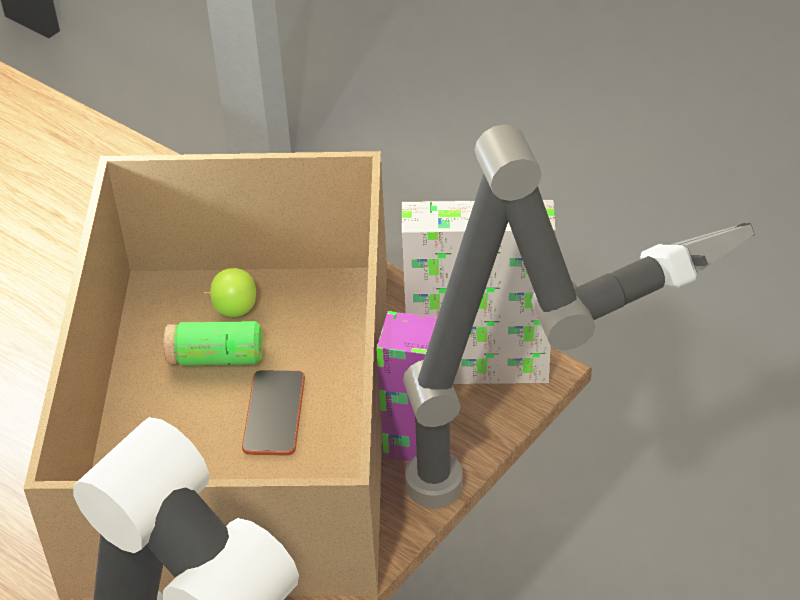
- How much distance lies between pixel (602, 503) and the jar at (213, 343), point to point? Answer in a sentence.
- It comes to 93 cm.
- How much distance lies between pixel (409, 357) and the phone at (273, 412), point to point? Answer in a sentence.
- It comes to 29 cm.
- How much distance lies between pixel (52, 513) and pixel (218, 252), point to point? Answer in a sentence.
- It comes to 62 cm.
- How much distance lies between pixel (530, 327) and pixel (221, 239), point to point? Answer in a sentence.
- It comes to 51 cm.
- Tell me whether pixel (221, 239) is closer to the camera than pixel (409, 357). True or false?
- false
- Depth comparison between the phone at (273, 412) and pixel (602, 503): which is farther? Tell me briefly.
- Pixel (602, 503), I'd say.
